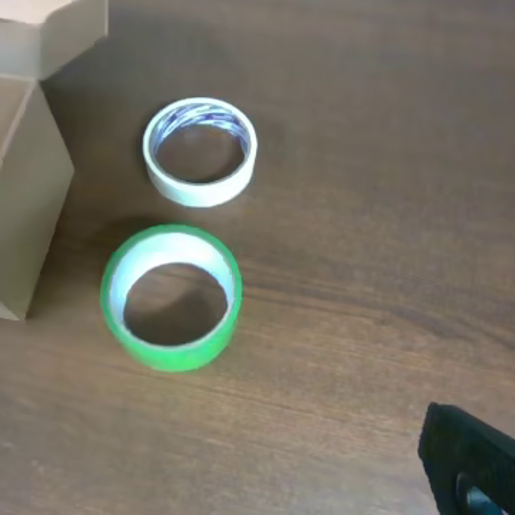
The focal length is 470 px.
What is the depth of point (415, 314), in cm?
33.8
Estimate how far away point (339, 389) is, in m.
0.317
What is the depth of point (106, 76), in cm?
42.7
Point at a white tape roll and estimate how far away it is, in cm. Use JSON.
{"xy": [190, 112], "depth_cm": 39.6}
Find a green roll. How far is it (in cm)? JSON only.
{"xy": [166, 243], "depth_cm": 31.7}
